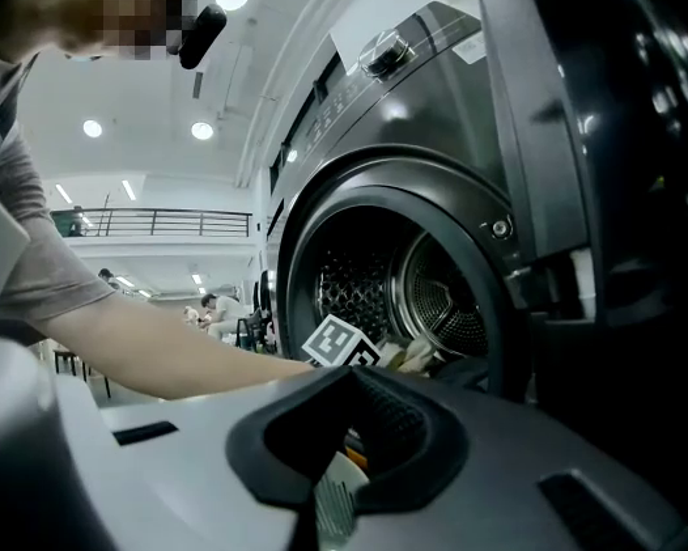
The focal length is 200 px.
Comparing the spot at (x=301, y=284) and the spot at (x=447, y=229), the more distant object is the spot at (x=301, y=284).
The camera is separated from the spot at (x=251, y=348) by 331.6 centimetres.
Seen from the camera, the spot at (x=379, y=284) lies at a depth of 70.8 centimetres.
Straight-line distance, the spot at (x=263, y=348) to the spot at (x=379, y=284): 312.5 centimetres.
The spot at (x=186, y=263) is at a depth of 440.2 centimetres.
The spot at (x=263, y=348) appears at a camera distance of 315.5 centimetres.
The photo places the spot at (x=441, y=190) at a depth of 13.8 centimetres.
